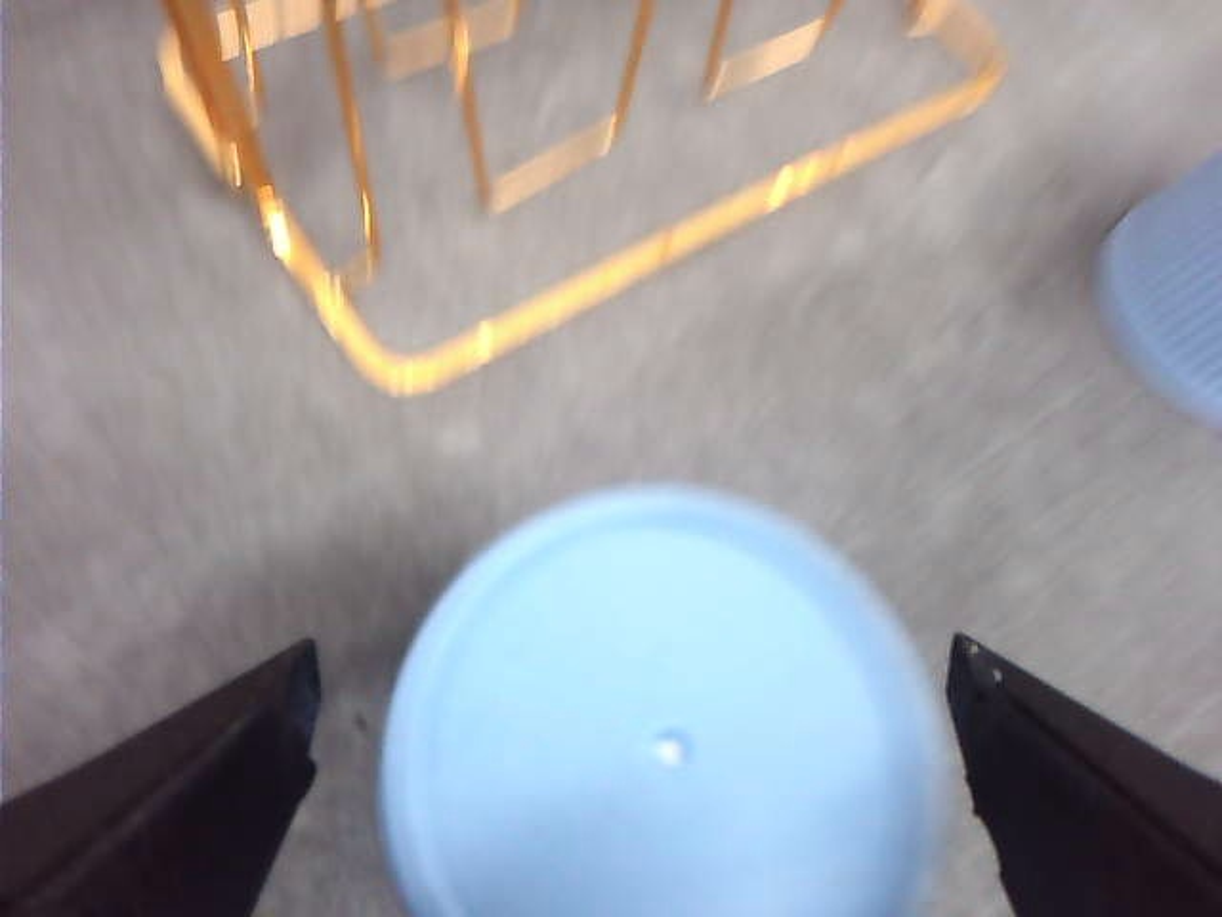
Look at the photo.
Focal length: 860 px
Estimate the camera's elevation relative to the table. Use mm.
204
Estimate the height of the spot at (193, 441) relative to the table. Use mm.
0
